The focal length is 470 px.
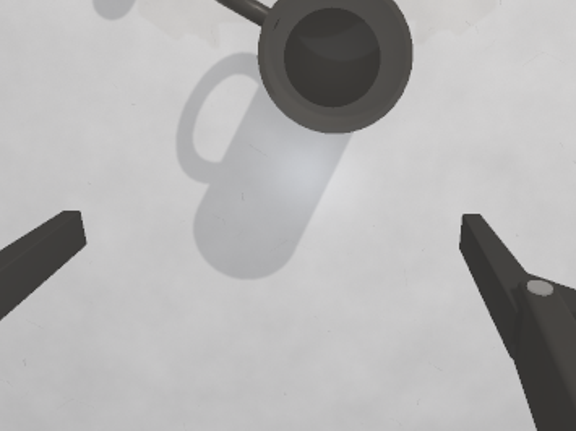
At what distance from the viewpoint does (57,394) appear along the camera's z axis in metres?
0.409

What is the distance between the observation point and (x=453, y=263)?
347 mm

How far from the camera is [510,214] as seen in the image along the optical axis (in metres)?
0.332

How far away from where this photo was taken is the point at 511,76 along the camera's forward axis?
0.989 ft

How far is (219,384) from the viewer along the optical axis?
39.6 centimetres

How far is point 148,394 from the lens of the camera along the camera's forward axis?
1.323 ft

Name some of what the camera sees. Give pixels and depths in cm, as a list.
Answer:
- mug [330, 51]: 30.3 cm

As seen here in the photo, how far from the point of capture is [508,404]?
38.2 cm
